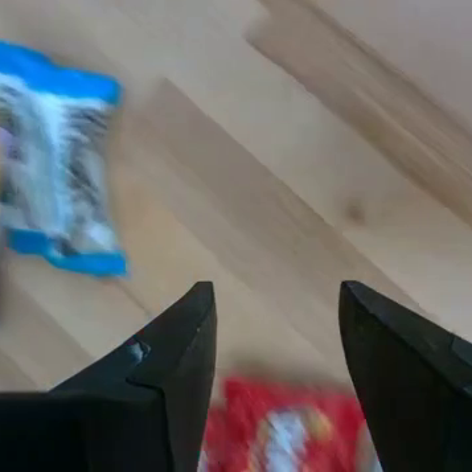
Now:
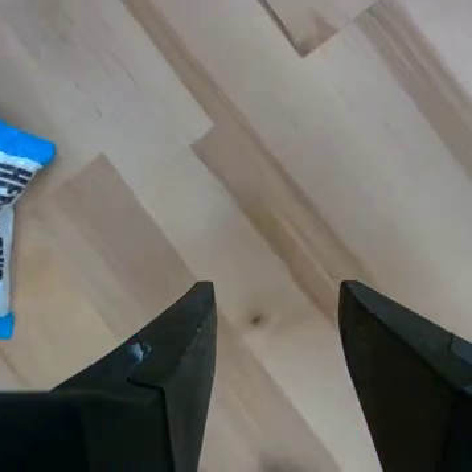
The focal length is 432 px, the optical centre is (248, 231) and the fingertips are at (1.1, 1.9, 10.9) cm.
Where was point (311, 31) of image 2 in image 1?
out of view
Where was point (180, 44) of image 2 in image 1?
out of view
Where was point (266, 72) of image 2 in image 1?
out of view
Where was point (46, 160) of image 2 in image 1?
[111, 96]
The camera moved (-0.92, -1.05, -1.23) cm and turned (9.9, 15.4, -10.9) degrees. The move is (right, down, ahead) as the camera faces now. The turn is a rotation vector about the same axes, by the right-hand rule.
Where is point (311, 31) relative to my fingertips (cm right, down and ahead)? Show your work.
Match in image 1: out of view, so can't triangulate
Estimated depth: about 17.1 cm
Right of the camera = (x - centre x) * depth / focal length = (311 - 248) * 17.1 / 432 = 2.5 cm
Down from the camera = (y - centre y) * depth / focal length = (31 - 231) * 17.1 / 432 = -7.9 cm
From the fingertips = (right, down, depth) - fingertips = (2.5, -7.9, 17.1) - (1.1, 1.9, 10.9) = (1.4, -9.8, 6.2) cm
Between the fingers? no
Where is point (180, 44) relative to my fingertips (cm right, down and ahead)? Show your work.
Match in image 1: out of view, so can't triangulate
Estimated depth: about 17.4 cm
Right of the camera = (x - centre x) * depth / focal length = (180 - 248) * 17.4 / 432 = -2.7 cm
Down from the camera = (y - centre y) * depth / focal length = (44 - 231) * 17.4 / 432 = -7.5 cm
From the fingertips = (right, down, depth) - fingertips = (-2.7, -7.5, 17.4) - (1.1, 1.9, 10.9) = (-3.8, -9.4, 6.5) cm
Between the fingers? no
